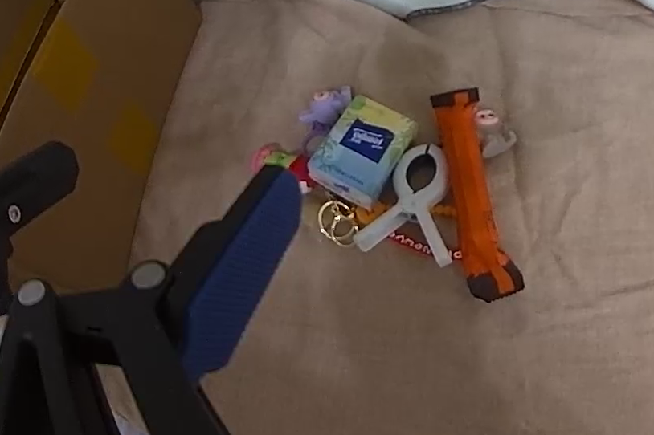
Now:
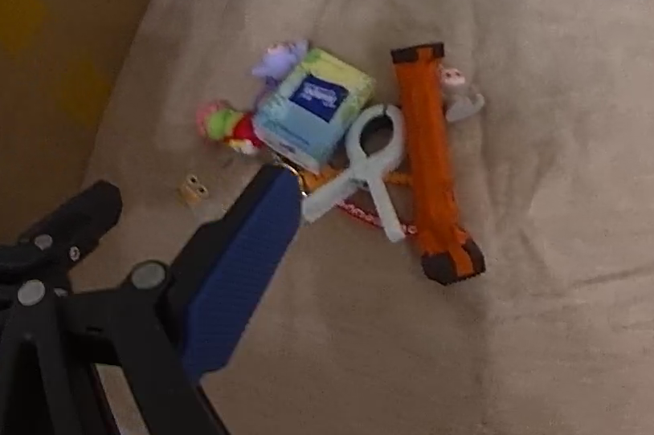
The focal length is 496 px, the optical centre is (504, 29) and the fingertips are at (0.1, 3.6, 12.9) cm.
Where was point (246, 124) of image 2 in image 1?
[299, 167]
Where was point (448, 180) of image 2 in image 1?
[488, 210]
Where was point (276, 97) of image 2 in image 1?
[328, 142]
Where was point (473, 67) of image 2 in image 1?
[504, 107]
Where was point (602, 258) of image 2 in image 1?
[625, 272]
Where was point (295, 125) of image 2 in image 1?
[347, 167]
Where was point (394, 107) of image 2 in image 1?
[436, 147]
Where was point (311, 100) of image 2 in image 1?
[360, 143]
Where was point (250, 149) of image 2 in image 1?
[305, 189]
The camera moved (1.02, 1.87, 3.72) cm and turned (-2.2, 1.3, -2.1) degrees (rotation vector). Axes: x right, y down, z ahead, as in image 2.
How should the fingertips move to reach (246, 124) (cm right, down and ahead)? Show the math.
Match in image 1: (299, 167)
Lens distortion: too large to triangulate
Estimated depth ≈ 28.7 cm
Right of the camera ≈ -16.8 cm
Down from the camera ≈ 6.2 cm
Offset = (right, down, depth) − fingertips = (-16.8, 6.2, 28.7) − (0.1, 3.6, 12.9) = (-16.9, 2.6, 15.8) cm
Between the fingers? no
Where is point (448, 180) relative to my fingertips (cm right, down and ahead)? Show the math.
Match in image 1: (488, 210)
Lens distortion: small
With the camera's turn undone = (488, 210) rotated by (2.2, -1.3, 2.1) degrees = (471, 188)
Shift in x = 471 − 448 = 23 px
Pixels from centre = 471 − 504 = -33 px
Depth = (focal length × move right − pixels from centre × move ahead) / shift = (496 × 1.02 − (-33) × 3.72) / 23 = (505.92 − (-122.76)) / 23 = 628.68 / 23 = 27.3 cm
Right of the camera ≈ -3.2 cm
Down from the camera ≈ 8.7 cm
Offset = (right, down, depth) − fingertips = (-3.2, 8.7, 27.3) − (0.1, 3.6, 12.9) = (-3.3, 5.1, 14.4) cm
Between the fingers? no
